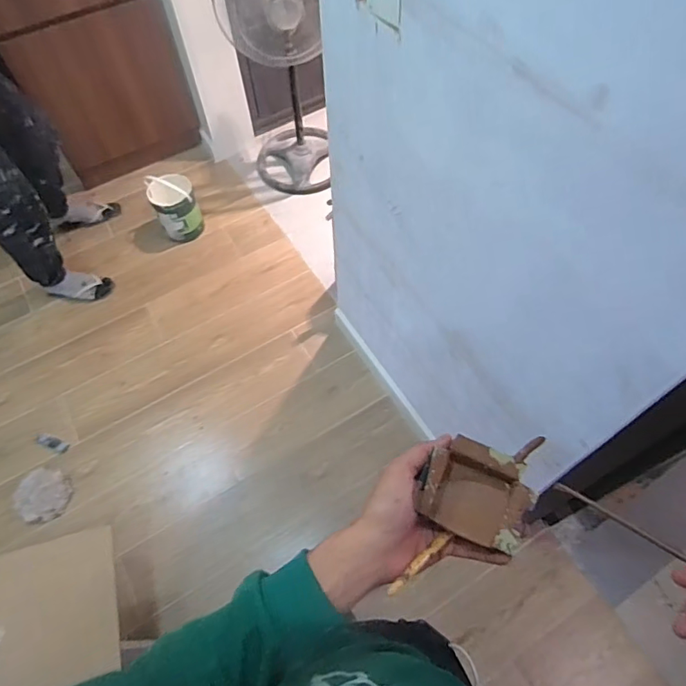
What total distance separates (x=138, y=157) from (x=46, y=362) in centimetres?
121.5

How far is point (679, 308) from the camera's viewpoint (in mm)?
588

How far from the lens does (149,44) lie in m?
2.10

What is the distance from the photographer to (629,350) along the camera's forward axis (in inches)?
27.02

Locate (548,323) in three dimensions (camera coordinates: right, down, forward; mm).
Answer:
(334, -32, 817)

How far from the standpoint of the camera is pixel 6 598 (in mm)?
1134

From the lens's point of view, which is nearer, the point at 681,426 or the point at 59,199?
the point at 681,426

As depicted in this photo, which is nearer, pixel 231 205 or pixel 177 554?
pixel 177 554

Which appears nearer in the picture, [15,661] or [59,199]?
[15,661]

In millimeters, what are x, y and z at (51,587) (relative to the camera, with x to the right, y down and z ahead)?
(-663, 556, 1143)

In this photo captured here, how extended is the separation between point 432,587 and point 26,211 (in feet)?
5.53

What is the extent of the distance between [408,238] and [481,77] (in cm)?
43.7

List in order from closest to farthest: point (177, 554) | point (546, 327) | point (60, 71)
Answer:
1. point (546, 327)
2. point (177, 554)
3. point (60, 71)

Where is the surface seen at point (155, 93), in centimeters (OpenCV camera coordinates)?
(-85.0, -113.0, 228.0)

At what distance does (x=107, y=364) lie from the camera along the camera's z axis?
1789 millimetres

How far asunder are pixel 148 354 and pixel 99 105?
3.906ft

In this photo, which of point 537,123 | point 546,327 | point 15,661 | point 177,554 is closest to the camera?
point 537,123

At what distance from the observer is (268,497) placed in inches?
63.62

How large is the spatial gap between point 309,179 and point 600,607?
1919 mm

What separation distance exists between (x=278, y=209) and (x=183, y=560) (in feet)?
4.84

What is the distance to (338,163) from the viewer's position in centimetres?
121.7

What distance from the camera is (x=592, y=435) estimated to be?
84.1 cm

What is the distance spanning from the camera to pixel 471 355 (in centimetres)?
108.8
